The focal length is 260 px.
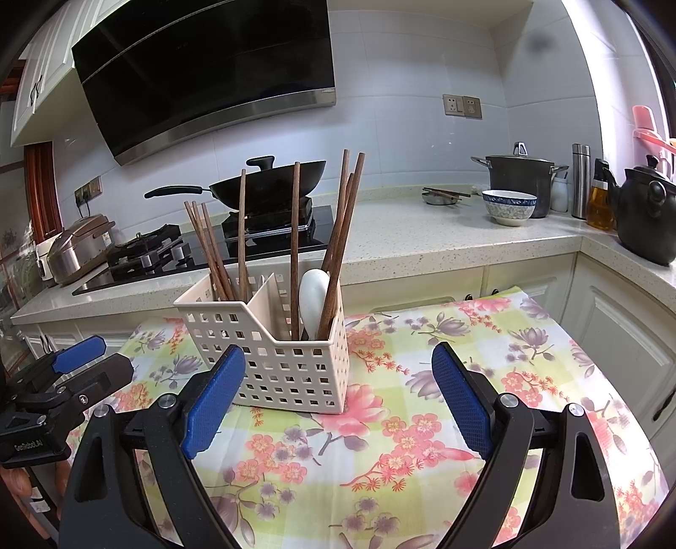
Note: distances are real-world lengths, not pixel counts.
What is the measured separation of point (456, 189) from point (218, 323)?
986 mm

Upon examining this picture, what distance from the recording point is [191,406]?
0.223ft

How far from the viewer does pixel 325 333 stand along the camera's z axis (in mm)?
235

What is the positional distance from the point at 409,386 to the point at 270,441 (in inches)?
6.52

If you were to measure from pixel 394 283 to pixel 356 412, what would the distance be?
0.742 feet

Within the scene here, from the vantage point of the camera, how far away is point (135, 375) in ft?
1.043

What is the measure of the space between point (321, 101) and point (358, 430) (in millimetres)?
878

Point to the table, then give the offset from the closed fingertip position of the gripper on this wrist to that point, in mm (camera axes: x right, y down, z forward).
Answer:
(423, 477), offset (72, 137, 41)

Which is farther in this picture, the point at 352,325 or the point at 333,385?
the point at 352,325

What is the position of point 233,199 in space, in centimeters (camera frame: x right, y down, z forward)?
(-25.0, -18.7, 55.7)

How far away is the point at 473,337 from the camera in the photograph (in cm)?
32.9

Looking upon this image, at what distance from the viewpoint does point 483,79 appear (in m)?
0.720

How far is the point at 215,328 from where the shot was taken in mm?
215

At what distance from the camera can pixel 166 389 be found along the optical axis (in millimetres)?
295

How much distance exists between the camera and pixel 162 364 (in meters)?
0.347

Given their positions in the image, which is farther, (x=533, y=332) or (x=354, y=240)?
(x=354, y=240)

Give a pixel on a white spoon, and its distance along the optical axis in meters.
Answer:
(313, 296), 0.238 meters

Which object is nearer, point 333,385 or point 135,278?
point 333,385

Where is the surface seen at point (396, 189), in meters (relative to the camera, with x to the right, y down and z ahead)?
(0.212, -0.332, 0.915)
